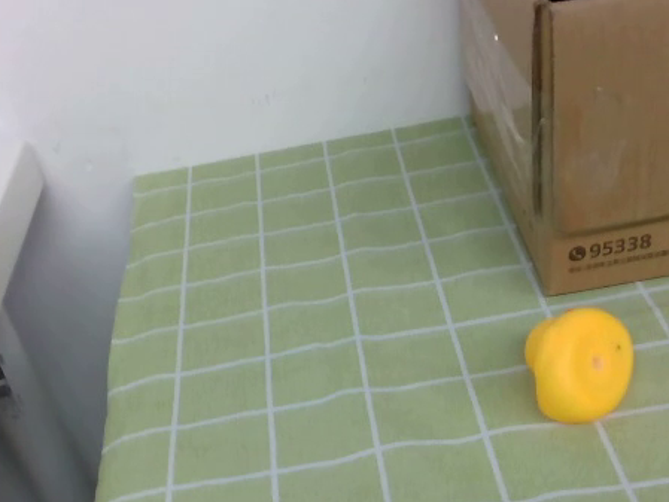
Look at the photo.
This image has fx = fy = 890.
Prompt: In this image, is the yellow duck toy narrower than 100 mm? (Y/N)
Response: Y

Prompt: At what distance from the camera does the yellow duck toy appear? Use mm. Tell me briefly.
Response: Approximately 378 mm.

